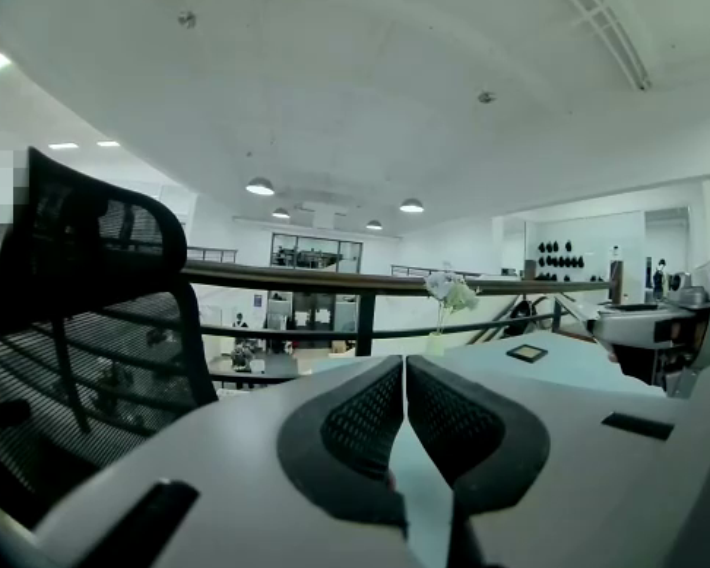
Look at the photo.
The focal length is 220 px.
> If you measured from the camera, would the spot at <380, 237> or the spot at <536, 173> be closer?
the spot at <536, 173>
> Does the camera see the spot at <358, 241> at a greater distance than the spot at <320, 88>? Reply YES or NO.
YES
> Given the spot at <332, 64> and the spot at <532, 173>, return the one closer to the camera.
the spot at <332, 64>
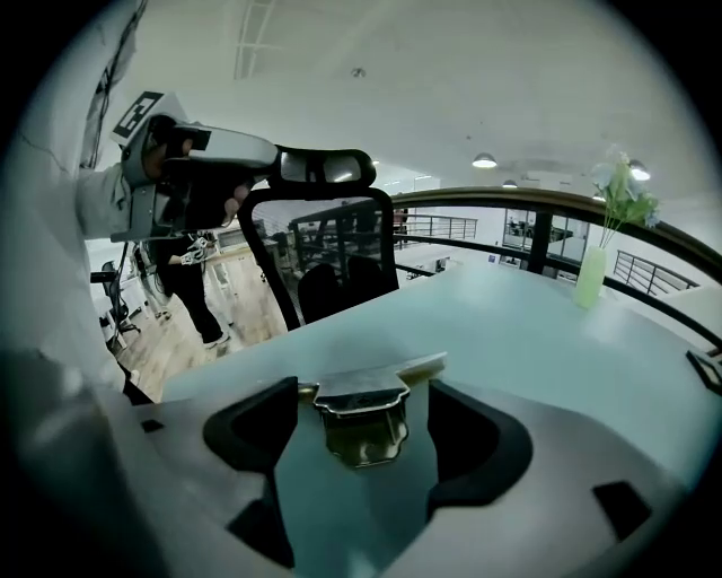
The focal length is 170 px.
> If you measured from the camera, would the spot at <258, 279> or the spot at <498, 251> be closer?
the spot at <498, 251>
> Does the camera see the spot at <461, 323> at a greater distance than the spot at <300, 325>? Reply YES or NO.
NO
> Given the spot at <420, 317> and the spot at <243, 288>, return the one closer to the camera.
the spot at <420, 317>
